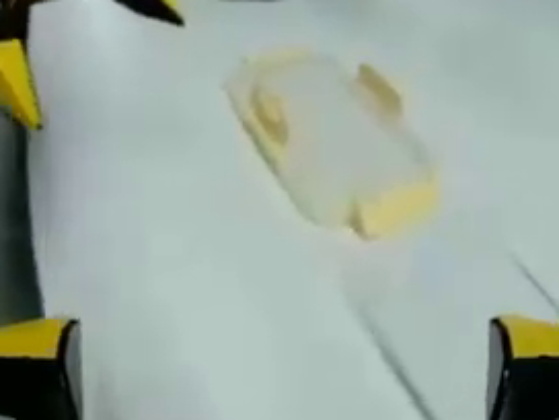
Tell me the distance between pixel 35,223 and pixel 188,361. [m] Approx. 0.131 metres
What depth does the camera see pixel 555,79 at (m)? Approx. 0.415 metres
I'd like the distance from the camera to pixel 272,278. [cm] Approx. 23.9 centimetres
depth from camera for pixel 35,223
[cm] Approx. 24.6 centimetres
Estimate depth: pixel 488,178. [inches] Approx. 11.9 inches
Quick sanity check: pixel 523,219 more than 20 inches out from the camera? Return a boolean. False
